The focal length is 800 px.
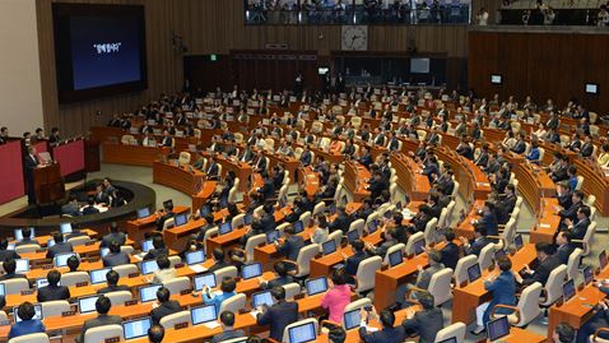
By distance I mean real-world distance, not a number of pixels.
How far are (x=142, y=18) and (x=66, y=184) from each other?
34.2 ft

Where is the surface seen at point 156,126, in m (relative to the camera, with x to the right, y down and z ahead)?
(-5.62, -1.69, 30.07)

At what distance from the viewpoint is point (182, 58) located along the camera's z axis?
37597 mm

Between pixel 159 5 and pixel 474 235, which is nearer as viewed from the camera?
pixel 474 235

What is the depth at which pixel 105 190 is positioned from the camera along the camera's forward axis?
20595 mm

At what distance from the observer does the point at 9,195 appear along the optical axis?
22.1 meters

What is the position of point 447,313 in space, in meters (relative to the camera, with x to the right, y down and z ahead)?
(2.29, 2.27, 12.88)

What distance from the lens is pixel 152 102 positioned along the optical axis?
34.6m

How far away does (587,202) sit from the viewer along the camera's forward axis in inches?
674

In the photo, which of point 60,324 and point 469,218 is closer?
point 60,324

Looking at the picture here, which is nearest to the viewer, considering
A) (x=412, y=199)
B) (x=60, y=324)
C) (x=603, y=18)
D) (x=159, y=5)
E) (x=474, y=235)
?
(x=60, y=324)

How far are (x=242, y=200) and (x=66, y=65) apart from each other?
1048 centimetres

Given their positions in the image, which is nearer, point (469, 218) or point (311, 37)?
point (469, 218)

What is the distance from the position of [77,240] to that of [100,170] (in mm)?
11666

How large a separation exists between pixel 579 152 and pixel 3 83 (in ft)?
57.2

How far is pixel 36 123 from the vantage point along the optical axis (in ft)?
88.6

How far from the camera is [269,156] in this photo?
24793 millimetres

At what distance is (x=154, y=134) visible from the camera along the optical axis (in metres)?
29.0

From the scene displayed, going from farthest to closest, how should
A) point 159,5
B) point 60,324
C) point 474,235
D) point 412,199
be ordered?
point 159,5
point 412,199
point 474,235
point 60,324

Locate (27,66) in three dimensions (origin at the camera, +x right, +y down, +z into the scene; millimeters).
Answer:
(-9229, -3481, 26316)

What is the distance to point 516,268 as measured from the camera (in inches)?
501

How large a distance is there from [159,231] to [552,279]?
30.2 ft

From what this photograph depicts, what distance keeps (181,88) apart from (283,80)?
503cm
